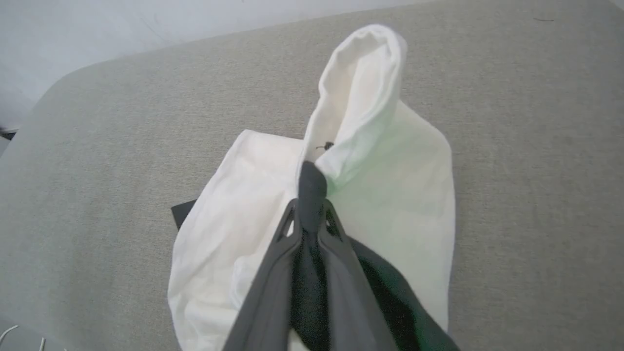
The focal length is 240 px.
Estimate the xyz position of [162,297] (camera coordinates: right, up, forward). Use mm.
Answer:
(-137, -115, 217)

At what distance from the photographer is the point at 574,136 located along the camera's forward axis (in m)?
0.192

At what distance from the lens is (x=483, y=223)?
177mm

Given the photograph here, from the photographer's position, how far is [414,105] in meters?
0.232

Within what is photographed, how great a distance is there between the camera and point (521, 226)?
0.171m

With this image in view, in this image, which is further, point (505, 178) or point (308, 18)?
point (308, 18)

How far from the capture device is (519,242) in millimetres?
167

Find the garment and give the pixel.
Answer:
(390, 194)

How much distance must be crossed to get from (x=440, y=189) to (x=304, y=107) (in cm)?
16.0

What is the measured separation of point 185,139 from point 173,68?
0.555 ft

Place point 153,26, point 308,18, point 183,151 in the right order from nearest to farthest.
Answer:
1. point 183,151
2. point 308,18
3. point 153,26

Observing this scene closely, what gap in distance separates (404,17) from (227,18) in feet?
1.260

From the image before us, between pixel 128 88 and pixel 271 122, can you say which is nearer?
pixel 271 122

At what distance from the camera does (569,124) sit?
198 millimetres

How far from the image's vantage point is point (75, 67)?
0.714m

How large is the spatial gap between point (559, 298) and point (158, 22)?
2.560 feet

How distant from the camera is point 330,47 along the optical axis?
1.000 feet

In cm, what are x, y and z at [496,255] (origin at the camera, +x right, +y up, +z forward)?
(13.3, -5.8, 16.7)
